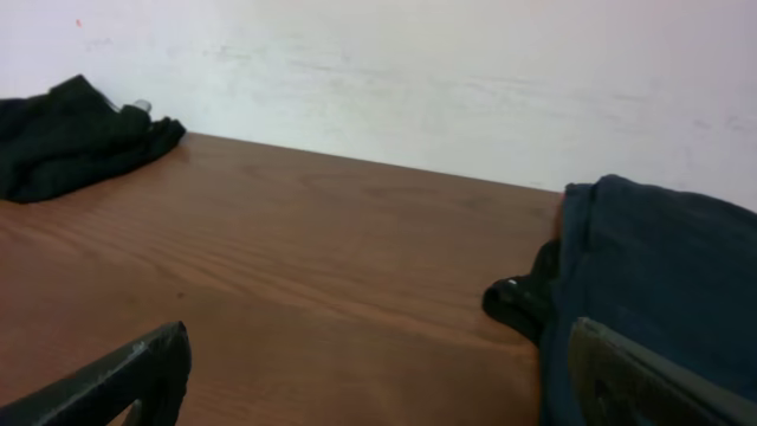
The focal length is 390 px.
Does the navy fabric at (658, 278) sit on the left-hand side of the gripper in this picture?

No

please estimate depth for the navy fabric at (658, 278)
Measure in cm.

34.8 cm

